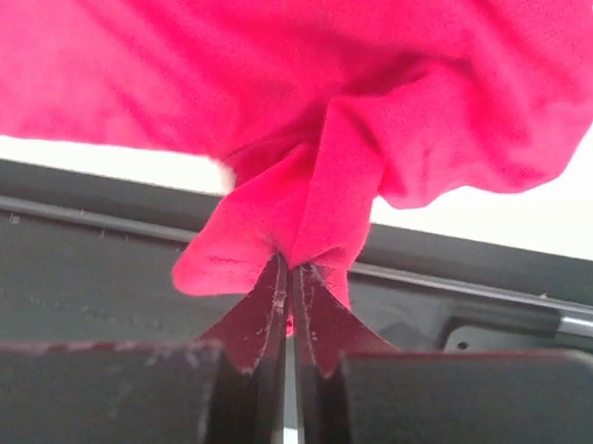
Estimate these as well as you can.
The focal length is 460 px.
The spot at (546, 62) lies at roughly 0.182 m from the camera.
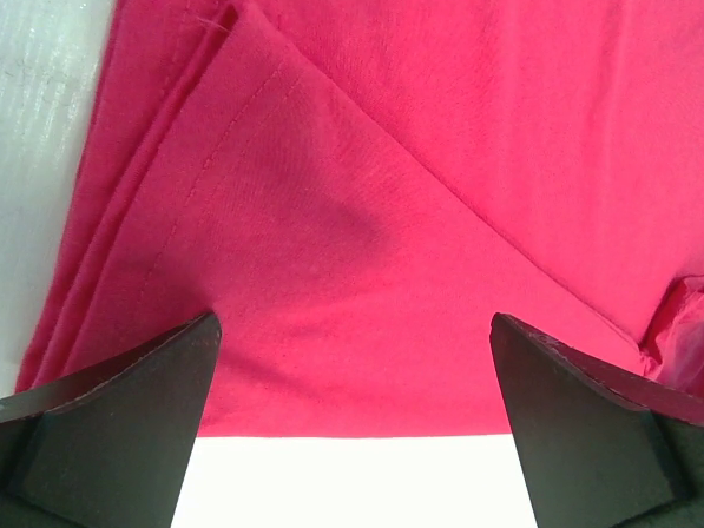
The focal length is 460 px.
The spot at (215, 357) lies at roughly 0.148 m from the camera.
